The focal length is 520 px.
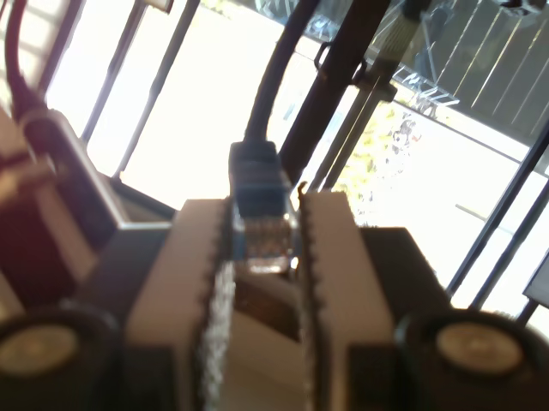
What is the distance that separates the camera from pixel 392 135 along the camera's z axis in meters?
3.06

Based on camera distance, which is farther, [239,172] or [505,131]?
[505,131]

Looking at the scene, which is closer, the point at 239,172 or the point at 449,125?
the point at 239,172

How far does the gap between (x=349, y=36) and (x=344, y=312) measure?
236.8 cm

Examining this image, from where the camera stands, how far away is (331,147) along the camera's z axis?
2.60 meters

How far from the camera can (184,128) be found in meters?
3.26

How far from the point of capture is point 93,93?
3.22 metres

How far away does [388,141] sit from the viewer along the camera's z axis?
3065mm

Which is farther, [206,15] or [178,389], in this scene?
[206,15]

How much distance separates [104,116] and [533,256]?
270.0cm

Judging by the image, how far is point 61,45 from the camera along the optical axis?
313.2 cm

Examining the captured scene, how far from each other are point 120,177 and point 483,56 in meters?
2.28

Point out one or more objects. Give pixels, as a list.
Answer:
- cable (257, 184)

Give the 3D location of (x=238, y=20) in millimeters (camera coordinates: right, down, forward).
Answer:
(-197, -1115, 3097)

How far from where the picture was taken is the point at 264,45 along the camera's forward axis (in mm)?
3117

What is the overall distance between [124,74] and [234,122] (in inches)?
28.69

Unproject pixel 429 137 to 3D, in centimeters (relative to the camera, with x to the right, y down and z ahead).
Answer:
(90.5, -41.3, 302.2)

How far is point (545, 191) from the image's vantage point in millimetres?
2891
